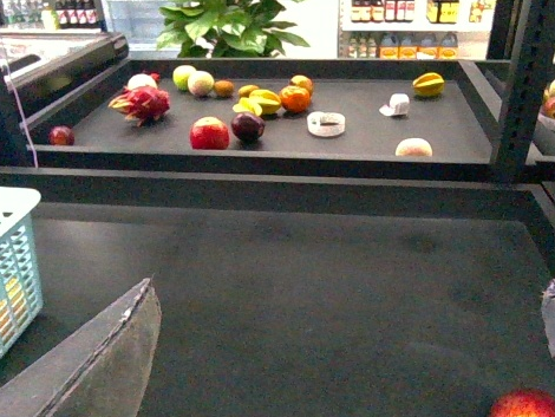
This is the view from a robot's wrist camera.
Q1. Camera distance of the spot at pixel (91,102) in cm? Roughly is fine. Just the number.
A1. 138

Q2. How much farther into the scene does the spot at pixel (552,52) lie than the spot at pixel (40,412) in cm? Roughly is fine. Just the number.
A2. 65

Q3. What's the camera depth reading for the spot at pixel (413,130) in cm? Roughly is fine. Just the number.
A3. 118

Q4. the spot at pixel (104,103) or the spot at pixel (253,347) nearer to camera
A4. spot at pixel (253,347)

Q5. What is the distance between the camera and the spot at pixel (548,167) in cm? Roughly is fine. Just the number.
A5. 88

